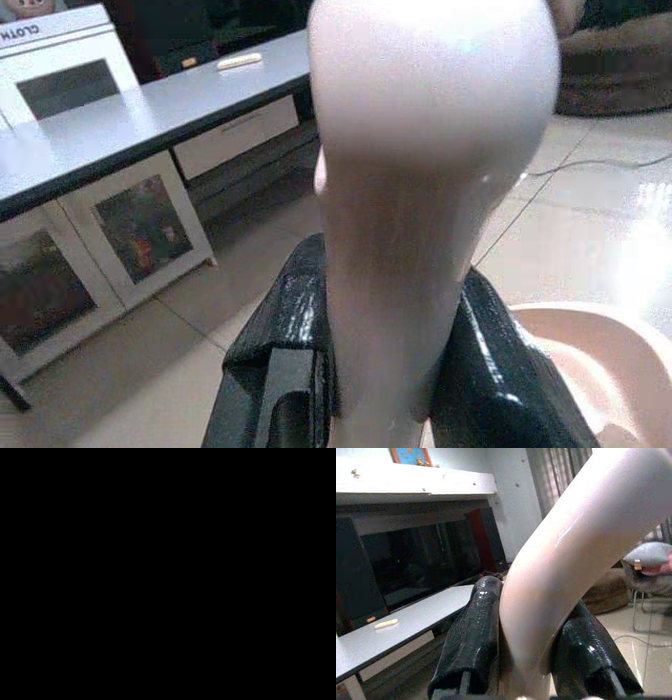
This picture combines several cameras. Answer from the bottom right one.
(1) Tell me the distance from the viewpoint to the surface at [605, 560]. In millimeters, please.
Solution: 59mm
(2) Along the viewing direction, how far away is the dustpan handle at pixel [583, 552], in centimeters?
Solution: 5.6cm
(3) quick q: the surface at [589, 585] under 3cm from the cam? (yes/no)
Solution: no
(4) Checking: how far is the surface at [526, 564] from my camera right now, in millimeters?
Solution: 60mm
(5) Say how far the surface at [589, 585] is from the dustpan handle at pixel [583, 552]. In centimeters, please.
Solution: 1.1cm
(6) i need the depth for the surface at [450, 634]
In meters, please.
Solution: 0.060m
